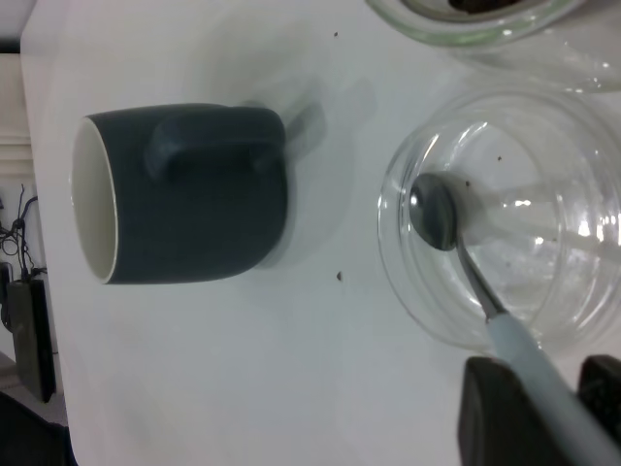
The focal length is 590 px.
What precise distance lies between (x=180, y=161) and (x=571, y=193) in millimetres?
153

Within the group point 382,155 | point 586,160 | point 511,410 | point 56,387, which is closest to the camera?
point 511,410

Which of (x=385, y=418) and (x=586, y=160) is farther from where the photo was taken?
(x=385, y=418)

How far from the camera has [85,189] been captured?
0.308 m

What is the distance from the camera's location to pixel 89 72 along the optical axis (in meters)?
0.552

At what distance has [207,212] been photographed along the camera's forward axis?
0.269m

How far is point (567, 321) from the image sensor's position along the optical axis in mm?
181

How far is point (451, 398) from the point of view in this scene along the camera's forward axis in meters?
0.223

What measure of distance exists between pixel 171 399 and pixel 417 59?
35.2cm

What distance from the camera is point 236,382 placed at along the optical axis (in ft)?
1.223

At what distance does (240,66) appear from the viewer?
32.5 cm

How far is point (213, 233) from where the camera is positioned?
27.5cm

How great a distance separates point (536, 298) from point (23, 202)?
129.1 cm

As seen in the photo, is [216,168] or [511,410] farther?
[216,168]

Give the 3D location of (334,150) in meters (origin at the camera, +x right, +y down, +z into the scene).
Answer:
(0.013, -0.039, 0.265)

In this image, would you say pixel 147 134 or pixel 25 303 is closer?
pixel 147 134

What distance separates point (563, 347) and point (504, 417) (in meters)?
0.097

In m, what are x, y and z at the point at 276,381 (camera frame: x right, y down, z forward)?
(-0.017, 0.080, 0.332)

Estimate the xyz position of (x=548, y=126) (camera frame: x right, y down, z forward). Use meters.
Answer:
(0.073, -0.033, 0.178)

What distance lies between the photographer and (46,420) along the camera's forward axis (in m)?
1.957

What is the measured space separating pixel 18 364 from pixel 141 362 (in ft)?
3.333

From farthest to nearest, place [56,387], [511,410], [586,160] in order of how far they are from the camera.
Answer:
[56,387] > [586,160] > [511,410]

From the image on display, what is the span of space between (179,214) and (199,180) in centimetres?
1.8
